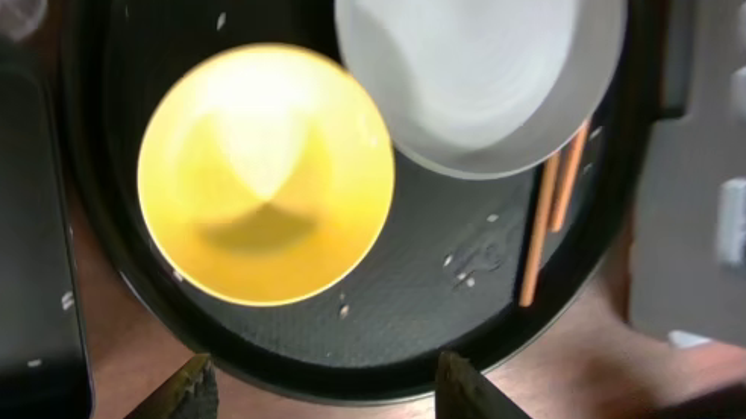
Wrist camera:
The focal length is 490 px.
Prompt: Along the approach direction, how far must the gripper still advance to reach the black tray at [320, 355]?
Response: Roughly 160 millimeters.

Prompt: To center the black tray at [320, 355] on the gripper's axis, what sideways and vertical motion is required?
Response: Left: 5 millimeters, down: 143 millimeters.

